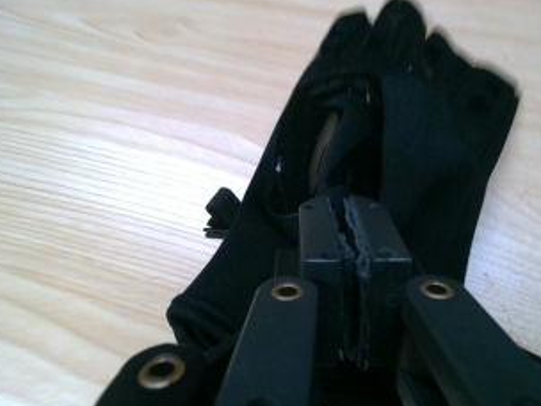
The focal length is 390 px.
<question>which is nearer, pixel 520,328 or pixel 169,145
Tell me briefly.</question>
<answer>The nearer one is pixel 520,328.</answer>
<question>Given pixel 508,182 and pixel 292,59, return the one farther from the camera. Tell me briefly.</question>
<answer>Pixel 292,59 is deeper.</answer>
<question>Answer this for the image: pixel 52,136 closer to the camera than pixel 515,275? Write 1 for yes and 0 for no.</question>
<answer>0</answer>
